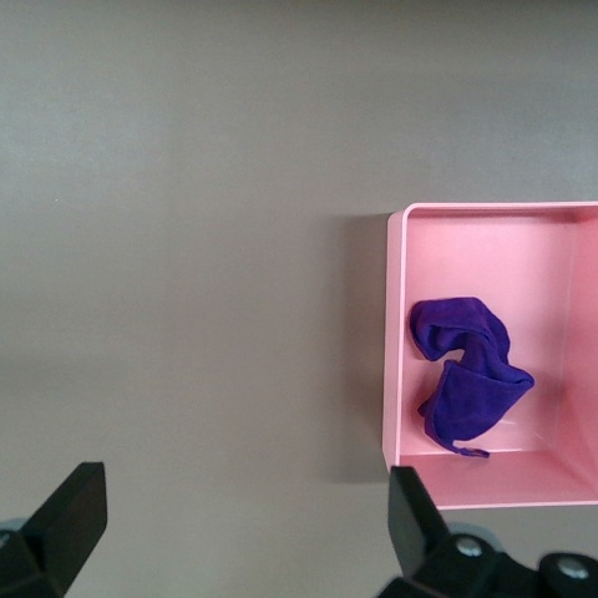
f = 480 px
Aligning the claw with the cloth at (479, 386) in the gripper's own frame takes 22.9 cm to the right and 7.8 cm down.
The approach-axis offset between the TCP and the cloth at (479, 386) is 36.0 cm.
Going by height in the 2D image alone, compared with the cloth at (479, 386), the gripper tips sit lower.
